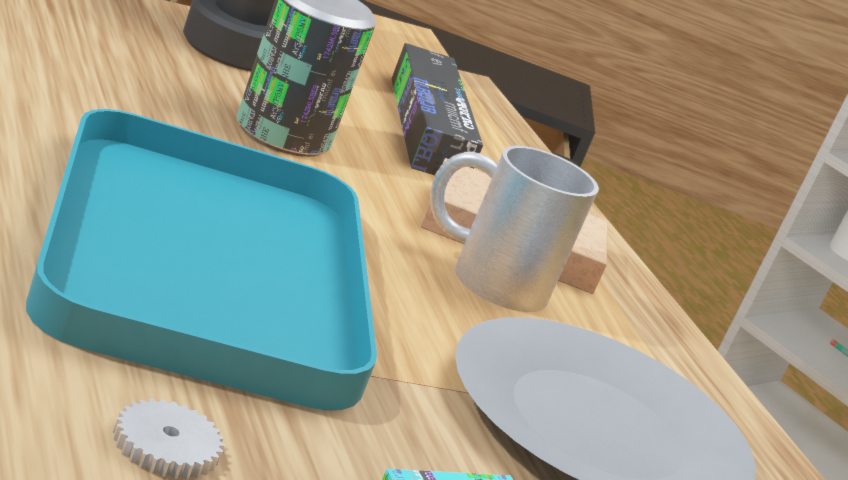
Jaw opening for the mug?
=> around 0.105 meters
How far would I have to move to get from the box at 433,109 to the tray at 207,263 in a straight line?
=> around 0.342 meters
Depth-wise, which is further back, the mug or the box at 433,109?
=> the box
